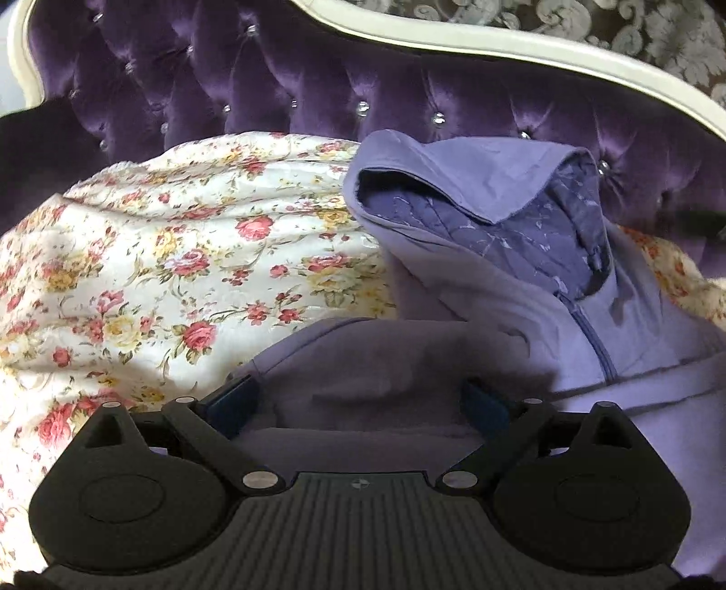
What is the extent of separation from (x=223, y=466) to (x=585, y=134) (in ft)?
1.235

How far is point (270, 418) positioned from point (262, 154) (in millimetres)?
293

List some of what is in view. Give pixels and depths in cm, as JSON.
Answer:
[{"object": "tufted purple velvet headboard", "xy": [408, 82], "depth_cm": 30.7}, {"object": "floral bedspread", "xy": [159, 263], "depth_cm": 20.1}, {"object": "lilac hooded jacket", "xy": [521, 295], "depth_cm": 15.4}]

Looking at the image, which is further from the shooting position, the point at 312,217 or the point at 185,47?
the point at 185,47

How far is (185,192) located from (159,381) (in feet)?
0.640

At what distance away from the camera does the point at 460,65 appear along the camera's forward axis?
277 mm

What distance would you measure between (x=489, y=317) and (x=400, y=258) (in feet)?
0.202

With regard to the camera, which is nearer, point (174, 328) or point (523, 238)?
point (174, 328)

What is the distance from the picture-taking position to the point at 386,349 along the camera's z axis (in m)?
0.133

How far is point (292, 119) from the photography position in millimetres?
364

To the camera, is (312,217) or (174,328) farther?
(312,217)

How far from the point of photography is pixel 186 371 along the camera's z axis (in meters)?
0.153

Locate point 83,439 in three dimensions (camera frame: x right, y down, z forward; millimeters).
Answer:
(-73, 36, 61)

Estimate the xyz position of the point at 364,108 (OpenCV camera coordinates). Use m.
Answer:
(0.007, -0.221, 0.340)

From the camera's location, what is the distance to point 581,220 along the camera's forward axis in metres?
0.199

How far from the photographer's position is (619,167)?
0.247 m

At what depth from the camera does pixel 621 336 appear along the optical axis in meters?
0.142

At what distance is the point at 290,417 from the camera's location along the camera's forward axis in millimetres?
125
